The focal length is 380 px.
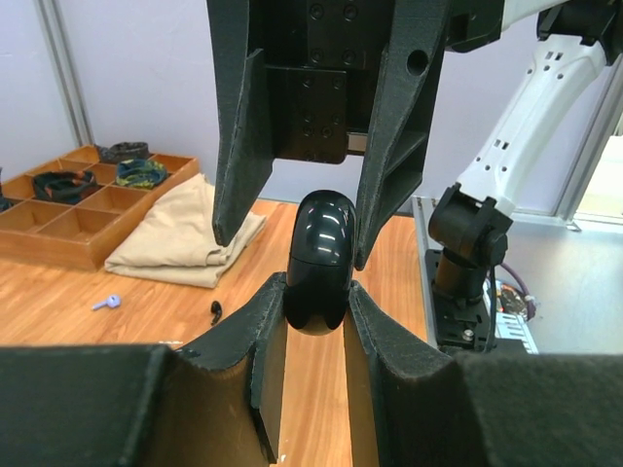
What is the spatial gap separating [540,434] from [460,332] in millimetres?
469

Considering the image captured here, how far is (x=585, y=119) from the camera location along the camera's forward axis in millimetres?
656

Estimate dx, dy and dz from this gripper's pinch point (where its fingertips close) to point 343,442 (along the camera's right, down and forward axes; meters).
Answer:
(0.024, 0.169, 0.195)

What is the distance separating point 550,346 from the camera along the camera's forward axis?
1.498 ft

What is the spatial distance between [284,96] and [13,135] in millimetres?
739

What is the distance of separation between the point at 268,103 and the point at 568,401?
0.589 feet

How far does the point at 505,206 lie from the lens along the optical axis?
0.43 metres

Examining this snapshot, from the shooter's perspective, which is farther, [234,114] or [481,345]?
[481,345]

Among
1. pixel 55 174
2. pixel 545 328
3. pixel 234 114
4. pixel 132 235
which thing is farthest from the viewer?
pixel 55 174

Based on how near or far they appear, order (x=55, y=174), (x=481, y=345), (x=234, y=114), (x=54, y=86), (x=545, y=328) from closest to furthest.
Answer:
(x=234, y=114), (x=481, y=345), (x=545, y=328), (x=55, y=174), (x=54, y=86)

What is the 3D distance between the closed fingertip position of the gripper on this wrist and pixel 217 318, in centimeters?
34.8

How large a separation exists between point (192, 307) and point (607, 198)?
34.77 inches

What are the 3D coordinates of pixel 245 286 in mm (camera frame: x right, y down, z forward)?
(-99, 68, 524)

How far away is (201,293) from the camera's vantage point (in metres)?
0.51

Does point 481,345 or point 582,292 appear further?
point 582,292

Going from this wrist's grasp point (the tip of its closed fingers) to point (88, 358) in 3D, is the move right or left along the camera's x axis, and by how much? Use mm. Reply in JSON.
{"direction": "left", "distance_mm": 19}

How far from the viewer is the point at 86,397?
3.1 cm

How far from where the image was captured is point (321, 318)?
0.12 metres

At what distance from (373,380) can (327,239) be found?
57mm

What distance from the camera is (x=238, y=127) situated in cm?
15.4

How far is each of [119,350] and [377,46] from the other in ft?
0.55

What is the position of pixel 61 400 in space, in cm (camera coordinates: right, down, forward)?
(-2.1, 1.3, 3.1)

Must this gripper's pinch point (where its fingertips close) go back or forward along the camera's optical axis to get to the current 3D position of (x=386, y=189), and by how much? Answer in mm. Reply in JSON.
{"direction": "forward", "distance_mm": 20}

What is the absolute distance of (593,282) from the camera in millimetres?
571

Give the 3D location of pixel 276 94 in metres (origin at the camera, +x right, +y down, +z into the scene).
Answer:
(-0.020, -0.070, 0.186)

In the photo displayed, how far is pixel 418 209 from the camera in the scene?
75.0cm

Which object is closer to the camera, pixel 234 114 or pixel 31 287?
pixel 234 114
